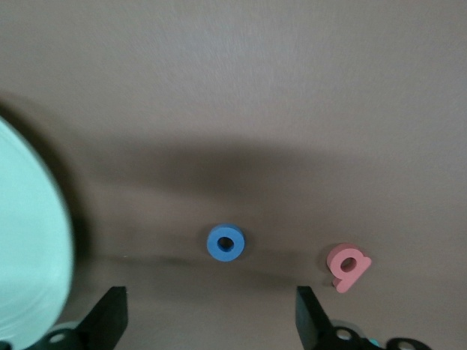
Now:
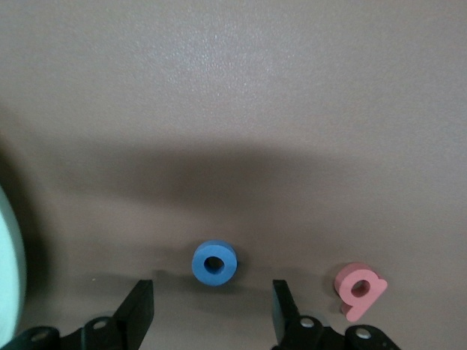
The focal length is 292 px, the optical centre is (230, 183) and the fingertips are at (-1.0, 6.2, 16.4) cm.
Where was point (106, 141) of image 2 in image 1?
[136, 141]
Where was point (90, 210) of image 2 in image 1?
[123, 198]
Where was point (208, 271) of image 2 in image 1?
[220, 249]
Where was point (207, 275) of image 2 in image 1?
[219, 253]
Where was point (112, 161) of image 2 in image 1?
[141, 158]
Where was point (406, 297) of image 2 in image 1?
[388, 272]
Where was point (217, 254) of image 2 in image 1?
[227, 235]
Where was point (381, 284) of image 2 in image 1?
[366, 261]
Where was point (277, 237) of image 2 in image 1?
[278, 221]
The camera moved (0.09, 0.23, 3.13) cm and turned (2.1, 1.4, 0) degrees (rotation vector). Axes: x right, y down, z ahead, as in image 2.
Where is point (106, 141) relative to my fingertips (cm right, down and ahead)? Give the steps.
Same point in image 1: (136, 141)
Lens distortion: small
Without the rotation = (136, 141) rotated by (-2.1, -1.4, 0) degrees = (129, 152)
Parallax in x = 129 - 106 = 23 px
Pixels from centre = 129 - 230 = -101 px
Depth = (focal length · move right - pixels from centre · move ahead) / parallax = (292 · 0.09 - (-101) · 3.13) / 23 = (26.28 - (-316.13)) / 23 = 342.41 / 23 = 14.9 cm
Right of the camera = (x - centre x) · depth / focal length = (106 - 230) · 14.9 / 292 = -6.3 cm
Down from the camera = (y - centre y) · depth / focal length = (141 - 183) · 14.9 / 292 = -2.1 cm
Offset = (right, down, depth) - fingertips = (-6.3, -2.1, 14.9) - (-1.0, 6.2, 16.4) = (-5.3, -8.3, -1.5) cm
If I closed now, would that point be between the fingertips? no
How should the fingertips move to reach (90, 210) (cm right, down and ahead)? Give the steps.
Same point in image 1: (123, 198)
Lens distortion: small
Without the rotation = (123, 198) rotated by (-2.1, -1.4, 0) degrees = (115, 209)
Parallax in x = 115 - 90 = 25 px
Pixels from centre = 115 - 230 = -115 px
Depth = (focal length · move right - pixels from centre · move ahead) / parallax = (292 · 0.09 - (-115) · 3.13) / 25 = (26.28 - (-359.95)) / 25 = 386.23 / 25 = 15.4 cm
Right of the camera = (x - centre x) · depth / focal length = (90 - 230) · 15.4 / 292 = -7.4 cm
Down from the camera = (y - centre y) · depth / focal length = (210 - 183) · 15.4 / 292 = 1.4 cm
Offset = (right, down, depth) - fingertips = (-7.4, 1.4, 15.4) - (-1.0, 6.2, 16.4) = (-6.4, -4.8, -1.0) cm
If I closed now, would that point be between the fingertips? no
